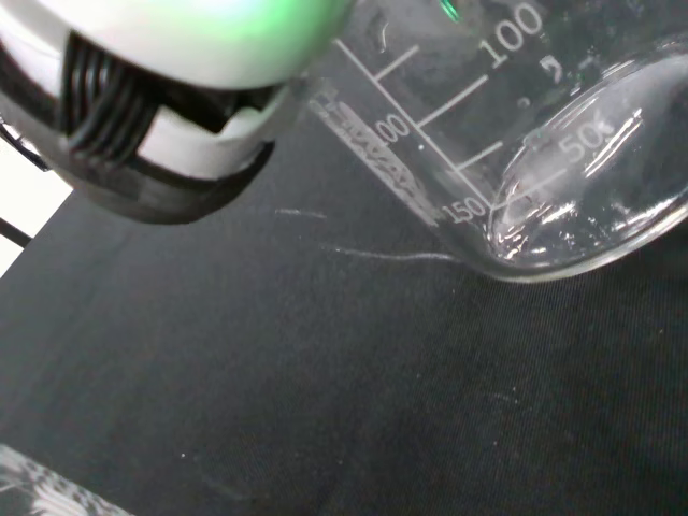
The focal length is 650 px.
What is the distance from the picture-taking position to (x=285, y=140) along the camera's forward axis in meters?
0.343

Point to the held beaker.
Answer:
(515, 140)

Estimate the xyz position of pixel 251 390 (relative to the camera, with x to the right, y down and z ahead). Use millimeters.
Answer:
(-30, 42, 207)

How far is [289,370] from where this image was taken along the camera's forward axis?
200 millimetres

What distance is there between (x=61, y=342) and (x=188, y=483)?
196 mm

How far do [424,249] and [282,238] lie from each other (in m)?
0.086

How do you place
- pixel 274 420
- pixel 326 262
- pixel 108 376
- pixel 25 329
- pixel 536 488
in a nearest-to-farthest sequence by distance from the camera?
pixel 536 488, pixel 274 420, pixel 326 262, pixel 108 376, pixel 25 329

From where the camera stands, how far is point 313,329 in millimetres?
207

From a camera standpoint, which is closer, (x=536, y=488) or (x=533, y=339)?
(x=536, y=488)

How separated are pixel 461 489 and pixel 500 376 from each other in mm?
26

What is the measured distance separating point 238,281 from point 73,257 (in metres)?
0.249

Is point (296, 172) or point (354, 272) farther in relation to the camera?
point (296, 172)

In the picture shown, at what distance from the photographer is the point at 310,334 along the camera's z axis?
0.677 ft

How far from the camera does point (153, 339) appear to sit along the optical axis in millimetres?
283

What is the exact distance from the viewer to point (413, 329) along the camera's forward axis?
176 millimetres

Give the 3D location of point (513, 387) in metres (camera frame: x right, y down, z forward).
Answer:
(0.036, 0.028, 0.142)

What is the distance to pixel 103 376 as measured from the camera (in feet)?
0.953

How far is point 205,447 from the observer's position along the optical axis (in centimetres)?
20.2
